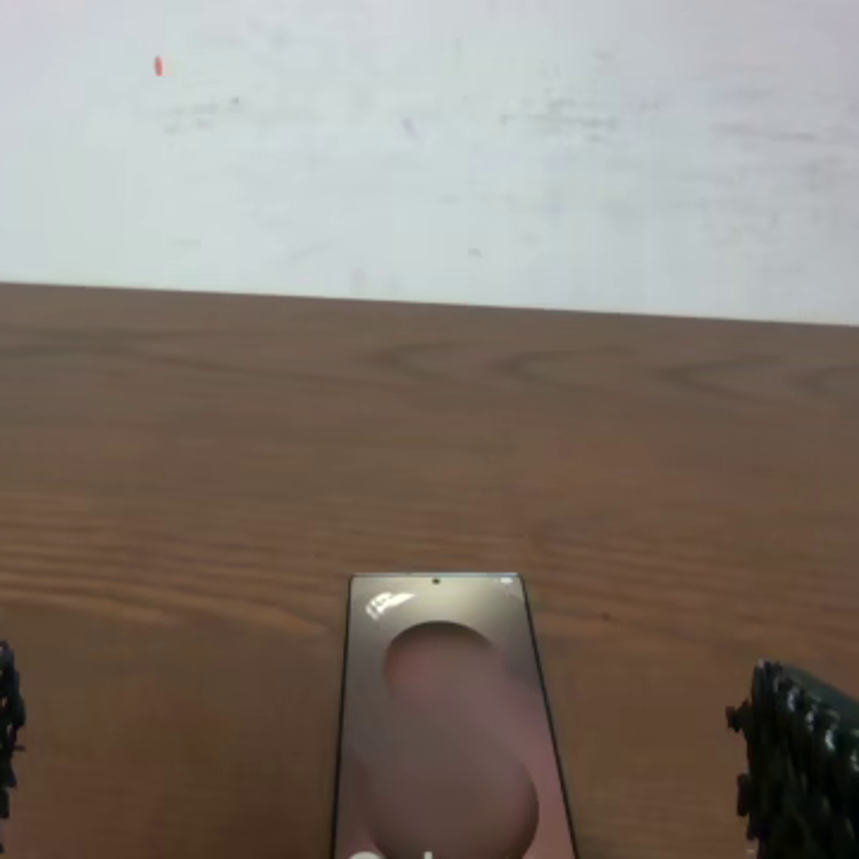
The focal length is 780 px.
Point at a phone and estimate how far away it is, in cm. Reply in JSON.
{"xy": [452, 790], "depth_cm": 26.3}
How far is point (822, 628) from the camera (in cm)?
33.3
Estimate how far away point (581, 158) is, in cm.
55.0
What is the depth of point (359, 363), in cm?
52.6
